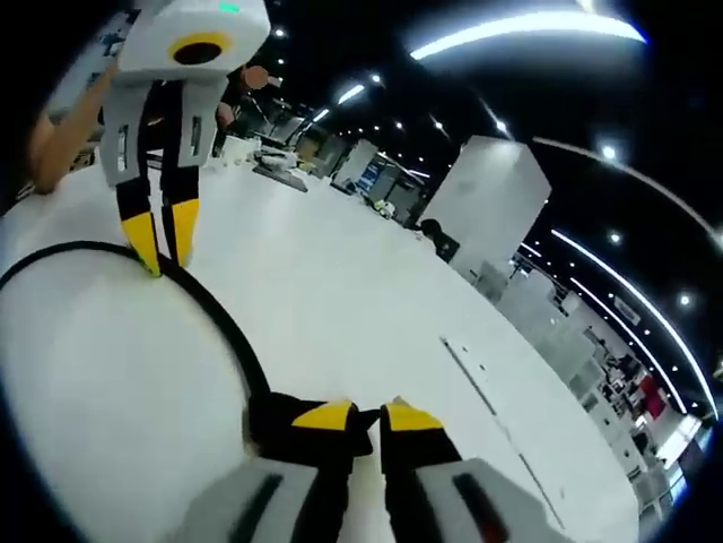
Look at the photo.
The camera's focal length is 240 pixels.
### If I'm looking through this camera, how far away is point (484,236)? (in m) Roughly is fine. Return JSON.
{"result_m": 2.60}

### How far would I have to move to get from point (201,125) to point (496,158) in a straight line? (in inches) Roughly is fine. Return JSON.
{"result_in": 134}

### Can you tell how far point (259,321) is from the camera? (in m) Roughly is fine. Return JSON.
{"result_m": 0.15}

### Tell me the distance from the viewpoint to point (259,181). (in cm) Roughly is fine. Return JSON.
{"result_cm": 51}

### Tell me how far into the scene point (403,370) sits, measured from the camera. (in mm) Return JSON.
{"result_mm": 190}

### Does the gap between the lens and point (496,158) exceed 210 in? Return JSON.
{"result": false}

